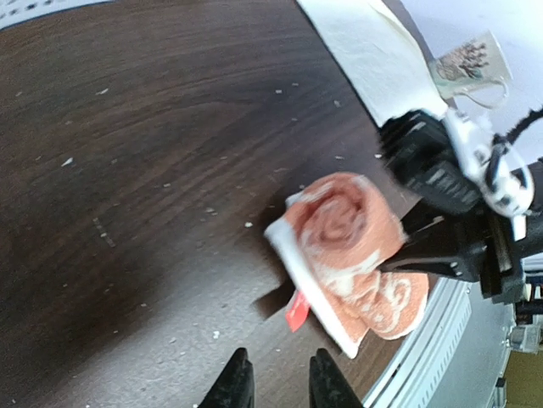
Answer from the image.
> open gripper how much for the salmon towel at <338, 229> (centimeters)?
about 7.9 centimeters
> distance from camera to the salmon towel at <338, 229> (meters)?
about 0.165 meters
